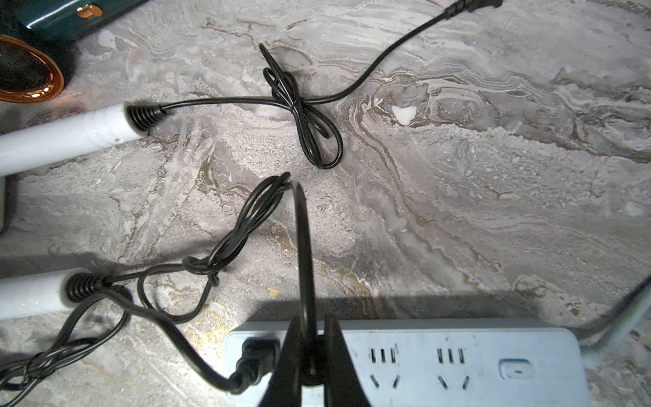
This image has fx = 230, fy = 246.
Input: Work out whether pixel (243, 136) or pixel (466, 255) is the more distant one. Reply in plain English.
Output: The more distant is pixel (243, 136).
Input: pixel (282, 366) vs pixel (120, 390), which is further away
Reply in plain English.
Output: Pixel (120, 390) is further away.
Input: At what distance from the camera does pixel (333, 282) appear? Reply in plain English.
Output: Roughly 19.1 cm from the viewpoint.
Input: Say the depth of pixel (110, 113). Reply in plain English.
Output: It's 21.5 cm away.
